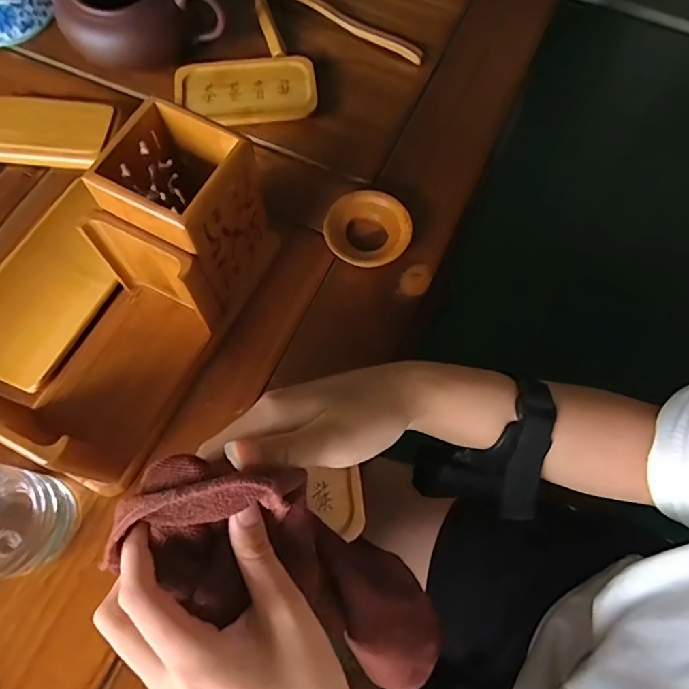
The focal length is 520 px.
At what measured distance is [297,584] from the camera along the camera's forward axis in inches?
9.72

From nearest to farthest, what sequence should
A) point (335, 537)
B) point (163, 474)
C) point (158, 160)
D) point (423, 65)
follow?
point (163, 474)
point (335, 537)
point (158, 160)
point (423, 65)

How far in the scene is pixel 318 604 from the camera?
252mm

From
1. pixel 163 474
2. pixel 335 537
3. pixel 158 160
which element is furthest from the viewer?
pixel 158 160

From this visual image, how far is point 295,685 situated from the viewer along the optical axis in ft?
0.715

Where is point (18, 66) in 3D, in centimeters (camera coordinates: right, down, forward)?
(-26.7, -22.8, 42.5)

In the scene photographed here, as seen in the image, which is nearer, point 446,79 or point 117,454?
point 117,454

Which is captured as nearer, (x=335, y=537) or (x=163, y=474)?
(x=163, y=474)

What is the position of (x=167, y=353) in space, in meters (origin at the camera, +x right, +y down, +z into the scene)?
(-0.111, 0.005, 0.325)

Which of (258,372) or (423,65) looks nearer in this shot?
(258,372)

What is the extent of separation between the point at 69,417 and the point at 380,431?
18.8 cm

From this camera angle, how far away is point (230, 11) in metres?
0.459

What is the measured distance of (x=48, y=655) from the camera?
27.4cm

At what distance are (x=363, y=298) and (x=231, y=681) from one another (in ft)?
0.783

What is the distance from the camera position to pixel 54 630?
0.279 metres

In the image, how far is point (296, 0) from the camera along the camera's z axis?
0.444 m

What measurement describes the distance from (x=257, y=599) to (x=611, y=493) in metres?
0.260

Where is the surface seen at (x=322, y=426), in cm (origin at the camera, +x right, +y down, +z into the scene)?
(-1.1, 4.0, 25.0)

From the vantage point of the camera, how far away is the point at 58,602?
28.4 centimetres

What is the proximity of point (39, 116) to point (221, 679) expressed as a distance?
39.4 cm

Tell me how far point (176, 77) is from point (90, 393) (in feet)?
0.845

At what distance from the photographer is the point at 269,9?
0.441 m

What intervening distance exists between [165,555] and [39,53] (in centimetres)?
42.7
